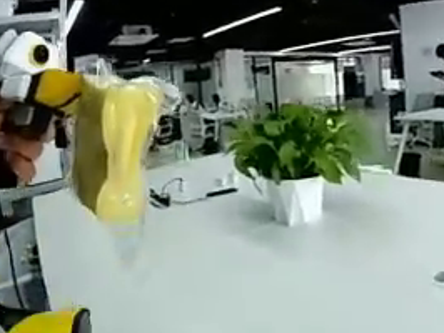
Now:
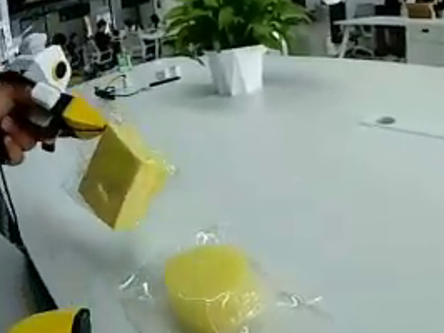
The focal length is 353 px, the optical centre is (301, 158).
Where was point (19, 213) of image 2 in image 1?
out of view
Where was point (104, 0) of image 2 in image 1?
[167, 72]
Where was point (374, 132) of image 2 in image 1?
[432, 291]
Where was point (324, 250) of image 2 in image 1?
out of view
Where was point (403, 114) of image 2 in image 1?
out of view
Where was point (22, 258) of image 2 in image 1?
out of view
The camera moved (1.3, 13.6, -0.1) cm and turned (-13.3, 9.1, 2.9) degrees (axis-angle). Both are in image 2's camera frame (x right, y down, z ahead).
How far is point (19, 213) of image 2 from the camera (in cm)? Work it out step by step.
Same point in image 1: out of view, so can't triangulate
Depth by eye ≈ 43.4 cm
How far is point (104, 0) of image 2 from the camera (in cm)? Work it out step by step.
Same point in image 1: (167, 72)
Lens distortion: too large to triangulate
Depth by eye ≈ 531.3 cm
